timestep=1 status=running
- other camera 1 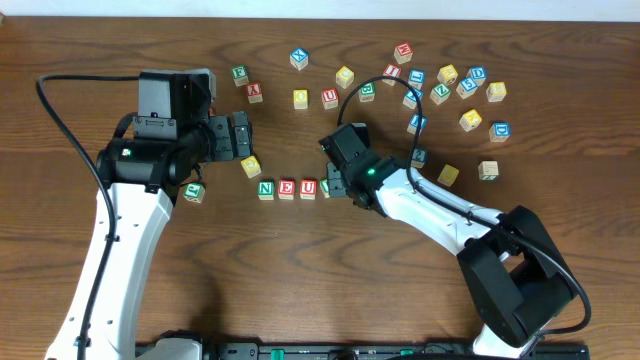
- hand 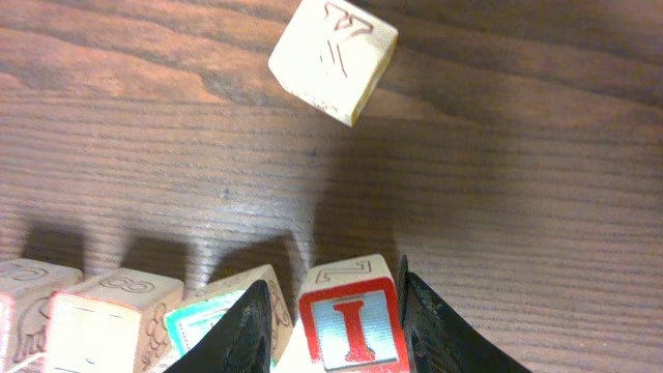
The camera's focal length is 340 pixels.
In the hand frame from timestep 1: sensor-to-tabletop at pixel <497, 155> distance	127 mm
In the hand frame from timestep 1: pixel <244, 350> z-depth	70 mm
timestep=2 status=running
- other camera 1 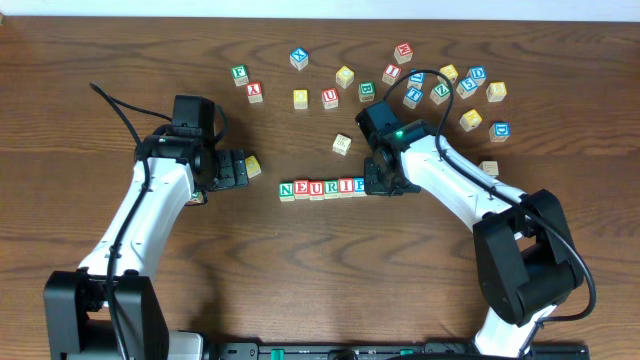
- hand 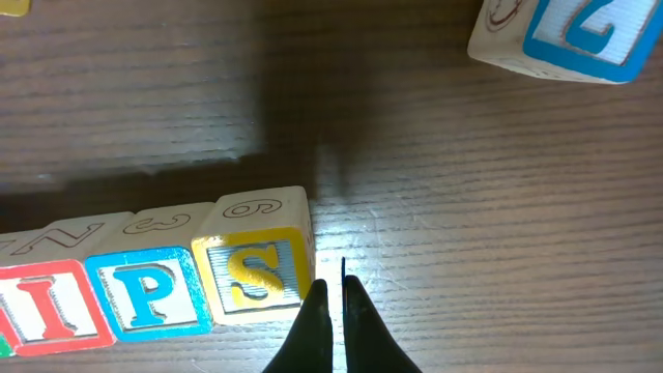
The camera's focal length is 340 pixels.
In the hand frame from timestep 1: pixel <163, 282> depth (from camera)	131 mm
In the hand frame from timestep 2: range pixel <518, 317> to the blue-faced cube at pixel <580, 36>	112 mm
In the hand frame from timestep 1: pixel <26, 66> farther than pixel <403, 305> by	45 mm
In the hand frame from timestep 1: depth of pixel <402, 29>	129 mm
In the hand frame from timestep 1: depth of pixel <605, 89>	124 mm
